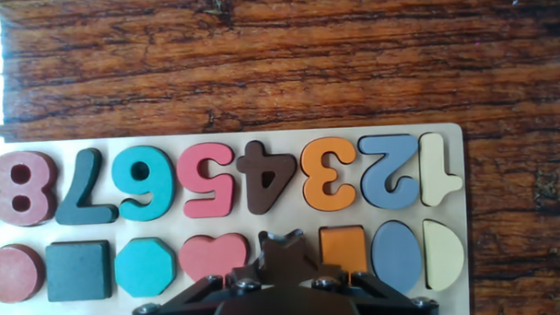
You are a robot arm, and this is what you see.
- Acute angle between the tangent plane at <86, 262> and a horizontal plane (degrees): 1
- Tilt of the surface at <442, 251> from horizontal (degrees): 4
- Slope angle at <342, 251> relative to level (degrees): 1
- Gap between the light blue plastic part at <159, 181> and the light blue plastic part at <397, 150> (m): 0.111
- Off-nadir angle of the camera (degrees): 2
